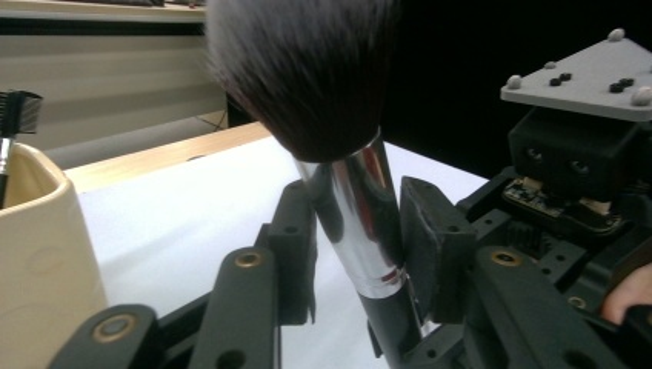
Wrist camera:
<question>From where this photo was taken, how far away is the silver ferrule at pixel <357, 216>?</question>
<answer>80 millimeters</answer>
<question>which is deeper pixel <73, 139> or pixel <291, 202></question>
<answer>pixel <73, 139></answer>
<question>Please tell me the depth of pixel <172, 65> as seen from the camera.</question>
<answer>1501 millimeters</answer>
<question>Depth reading at pixel <503, 188>?</question>
<answer>176 millimeters</answer>
<question>Which has the larger depth value, pixel <231, 176> or pixel <34, 114>?</question>
<answer>pixel <231, 176></answer>
